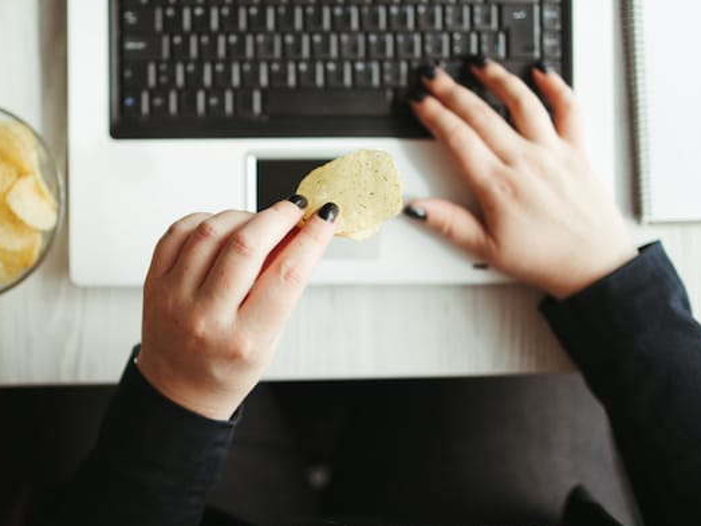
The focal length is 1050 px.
* **camera range to the keyboard key at (329, 102):** 715 millimetres.
* **camera range to the black laptop keyboard:** 715 millimetres.
* **camera range to the glass bowl at (46, 236):** 703 millimetres.
* **camera range to the spot at pixel (392, 19):** 715 millimetres.
* **camera range to the spot at pixel (255, 267):** 569 millimetres.
* **camera range to the spot at pixel (678, 90):** 731 millimetres.
* **lens-to-spot at pixel (649, 427) distance:** 699 millimetres.
* **d(the glass bowl at (46, 236), the keyboard key at (329, 102)):** 212 millimetres.
